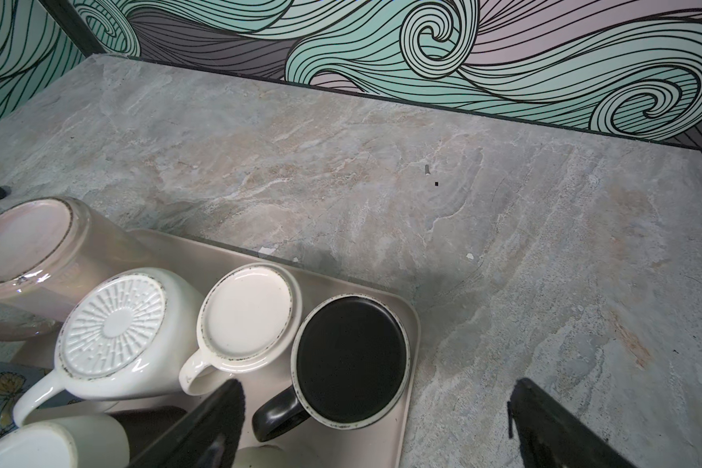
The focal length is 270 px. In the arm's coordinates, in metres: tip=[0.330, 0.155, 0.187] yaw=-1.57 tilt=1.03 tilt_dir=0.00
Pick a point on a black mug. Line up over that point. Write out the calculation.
Black mug: pixel (350, 360)
Where the gripper would land: (373, 406)
Error right in the picture ≈ -0.015 m
Error up in the picture ≈ 0.024 m
Picture right, in the arm's axes = (cos(yaw), sin(yaw)) = (cos(-1.57), sin(-1.57)) = (0.001, -1.000)
Picture up, in the arm's axes = (-sin(yaw), cos(yaw)) = (1.000, 0.001)
Move = error right × picture right + error up × picture up = -0.015 × (0.001, -1.000) + 0.024 × (1.000, 0.001) = (0.024, 0.015) m
Goal = tip + move = (0.330, 0.155) + (0.024, 0.015) = (0.354, 0.170) m
Length of the move = √(0.024² + 0.015²) = 0.028 m
Lined up already (within 0.02 m)? 0.028 ≥ 0.02, so no
